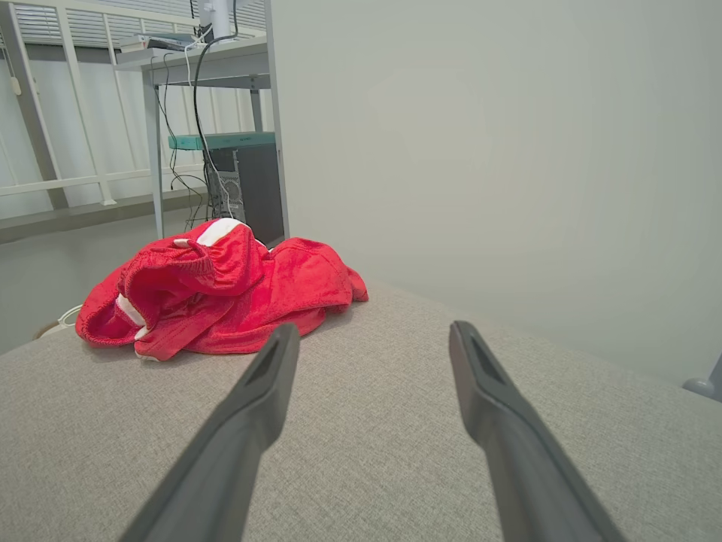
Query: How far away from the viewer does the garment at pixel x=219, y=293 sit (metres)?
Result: ~0.347m
